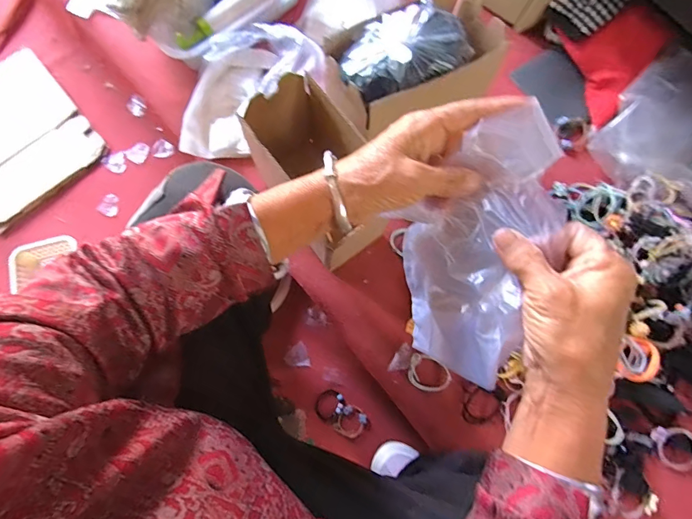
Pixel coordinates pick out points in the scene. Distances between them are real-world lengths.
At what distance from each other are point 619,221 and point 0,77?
1.32 m

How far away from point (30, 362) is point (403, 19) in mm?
512

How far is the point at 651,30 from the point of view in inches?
24.39

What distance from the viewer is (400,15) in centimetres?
49.1

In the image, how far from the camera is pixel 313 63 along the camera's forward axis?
64.5 cm

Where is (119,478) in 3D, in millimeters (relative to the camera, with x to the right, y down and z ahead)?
(-103, 99, 174)

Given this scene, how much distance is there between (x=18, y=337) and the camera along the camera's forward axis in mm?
196

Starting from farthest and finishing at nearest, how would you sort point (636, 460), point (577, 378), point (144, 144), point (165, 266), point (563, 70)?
point (144, 144)
point (563, 70)
point (636, 460)
point (165, 266)
point (577, 378)

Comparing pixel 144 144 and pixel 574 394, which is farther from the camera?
pixel 144 144

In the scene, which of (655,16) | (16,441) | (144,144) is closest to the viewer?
(16,441)

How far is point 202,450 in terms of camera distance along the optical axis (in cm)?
24.6

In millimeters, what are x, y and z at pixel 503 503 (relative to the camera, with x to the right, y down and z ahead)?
(97, 152, 251)

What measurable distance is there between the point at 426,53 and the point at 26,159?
903 mm

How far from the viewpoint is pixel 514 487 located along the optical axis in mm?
250

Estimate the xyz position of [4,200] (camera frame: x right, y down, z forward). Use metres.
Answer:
(-0.733, -0.126, 0.809)

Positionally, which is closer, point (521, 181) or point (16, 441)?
point (16, 441)

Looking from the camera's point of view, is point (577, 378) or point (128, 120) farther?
point (128, 120)

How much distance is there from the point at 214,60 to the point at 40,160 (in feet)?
1.75

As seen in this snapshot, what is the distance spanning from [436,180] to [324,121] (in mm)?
332

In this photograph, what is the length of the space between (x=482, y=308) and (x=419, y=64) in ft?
1.09

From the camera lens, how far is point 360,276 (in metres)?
0.62

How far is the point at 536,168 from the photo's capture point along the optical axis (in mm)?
274

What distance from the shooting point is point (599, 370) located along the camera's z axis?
235 millimetres
